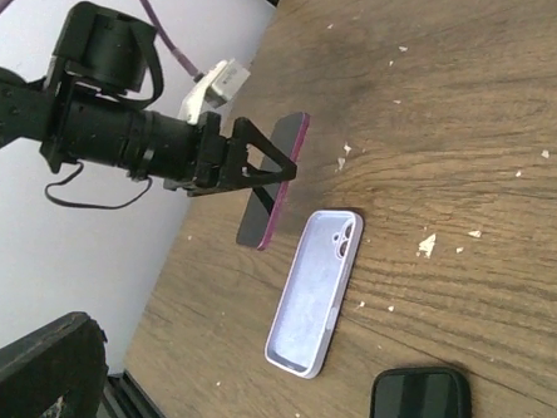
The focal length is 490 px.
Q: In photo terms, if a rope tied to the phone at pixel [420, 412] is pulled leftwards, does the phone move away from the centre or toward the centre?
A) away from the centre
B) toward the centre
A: B)
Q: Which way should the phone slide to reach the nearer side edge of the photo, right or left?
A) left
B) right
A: B)
